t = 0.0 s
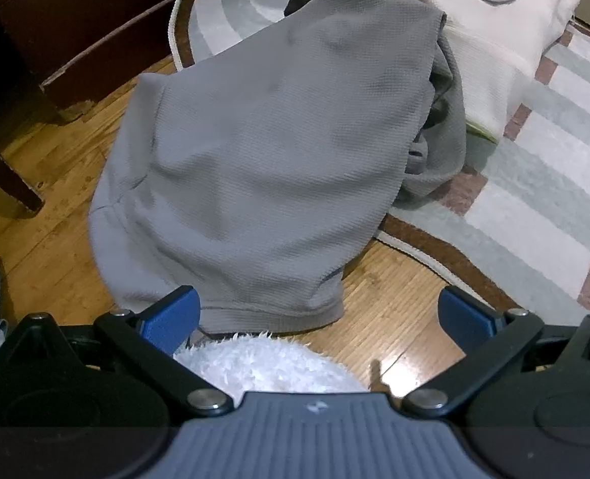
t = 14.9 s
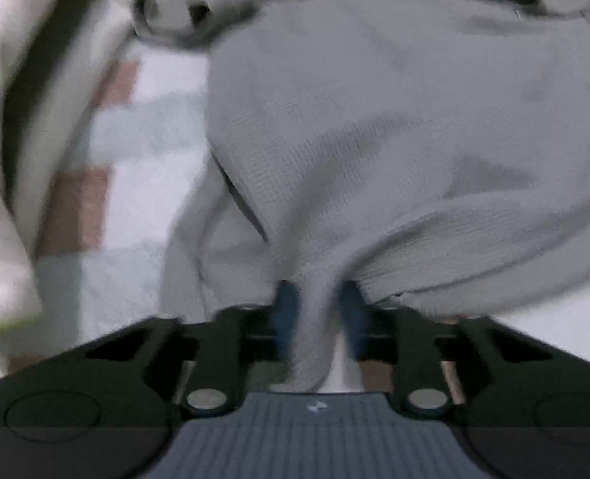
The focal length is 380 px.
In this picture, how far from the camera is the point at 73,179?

275 mm

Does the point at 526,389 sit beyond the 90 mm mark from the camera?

No

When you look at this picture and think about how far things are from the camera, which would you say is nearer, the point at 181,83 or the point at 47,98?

The point at 47,98

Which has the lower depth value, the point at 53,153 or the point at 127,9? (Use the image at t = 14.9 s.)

The point at 53,153

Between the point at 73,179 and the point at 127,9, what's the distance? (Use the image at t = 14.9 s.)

223 mm

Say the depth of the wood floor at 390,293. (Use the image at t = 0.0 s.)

292 mm

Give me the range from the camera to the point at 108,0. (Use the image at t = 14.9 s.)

324 mm

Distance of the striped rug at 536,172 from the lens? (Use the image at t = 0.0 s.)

316 mm

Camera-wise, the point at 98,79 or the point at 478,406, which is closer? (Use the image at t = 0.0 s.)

The point at 478,406

